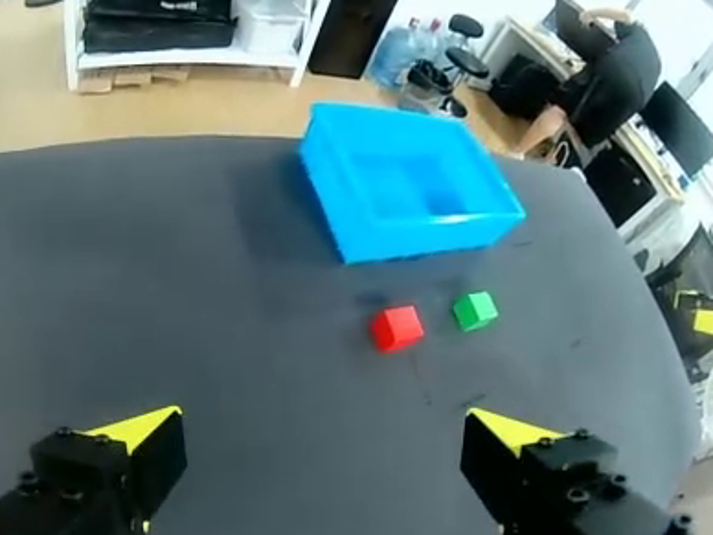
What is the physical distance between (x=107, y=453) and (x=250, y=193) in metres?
0.338

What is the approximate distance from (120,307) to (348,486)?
0.733 feet

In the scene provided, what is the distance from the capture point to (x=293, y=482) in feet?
0.798

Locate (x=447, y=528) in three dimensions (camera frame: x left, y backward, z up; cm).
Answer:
(-8.2, -26.7, -21.8)

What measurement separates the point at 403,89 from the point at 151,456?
7.294 ft

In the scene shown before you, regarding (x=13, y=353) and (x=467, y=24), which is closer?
(x=13, y=353)

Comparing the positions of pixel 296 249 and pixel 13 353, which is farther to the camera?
pixel 296 249

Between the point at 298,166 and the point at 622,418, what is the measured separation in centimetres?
55.1

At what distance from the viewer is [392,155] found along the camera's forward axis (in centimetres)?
49.0

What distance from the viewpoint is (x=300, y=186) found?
0.409 meters

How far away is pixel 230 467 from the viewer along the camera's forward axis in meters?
0.233

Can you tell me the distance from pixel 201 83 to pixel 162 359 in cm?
167.5

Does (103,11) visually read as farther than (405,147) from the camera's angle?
Yes

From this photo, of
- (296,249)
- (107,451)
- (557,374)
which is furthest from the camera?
(557,374)

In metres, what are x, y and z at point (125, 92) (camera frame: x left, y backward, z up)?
(0.986, -1.343, 0.774)

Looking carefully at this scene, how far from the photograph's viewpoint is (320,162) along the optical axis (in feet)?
1.277

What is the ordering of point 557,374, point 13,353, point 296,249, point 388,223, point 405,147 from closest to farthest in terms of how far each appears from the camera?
1. point 13,353
2. point 388,223
3. point 296,249
4. point 557,374
5. point 405,147

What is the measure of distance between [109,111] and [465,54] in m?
2.018

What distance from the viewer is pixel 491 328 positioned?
1.332 ft

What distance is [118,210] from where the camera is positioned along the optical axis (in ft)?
1.001

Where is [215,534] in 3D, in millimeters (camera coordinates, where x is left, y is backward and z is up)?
(89, -200, -178)

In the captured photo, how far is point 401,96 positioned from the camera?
6.735 ft

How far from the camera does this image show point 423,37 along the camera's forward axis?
1.978 m
